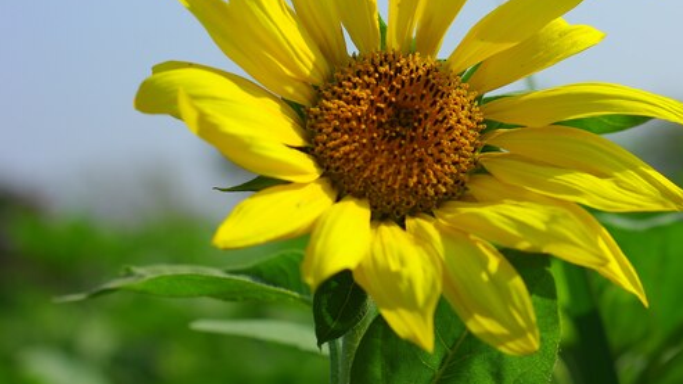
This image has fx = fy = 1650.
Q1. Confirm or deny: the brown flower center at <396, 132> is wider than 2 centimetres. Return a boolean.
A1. true

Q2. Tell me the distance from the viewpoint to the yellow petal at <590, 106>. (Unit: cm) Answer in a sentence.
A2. Looking through the camera, the yellow petal at <590, 106> is about 45.9 centimetres away.

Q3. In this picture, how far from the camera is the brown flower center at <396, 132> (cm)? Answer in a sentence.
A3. The brown flower center at <396, 132> has a depth from the camera of 48.4 centimetres.

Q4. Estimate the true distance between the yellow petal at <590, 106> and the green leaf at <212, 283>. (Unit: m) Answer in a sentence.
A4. The straight-line distance between the yellow petal at <590, 106> and the green leaf at <212, 283> is 0.115 metres.

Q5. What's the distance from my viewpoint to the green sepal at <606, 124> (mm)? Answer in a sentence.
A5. Measured from the camera, the green sepal at <606, 124> is 480 millimetres away.

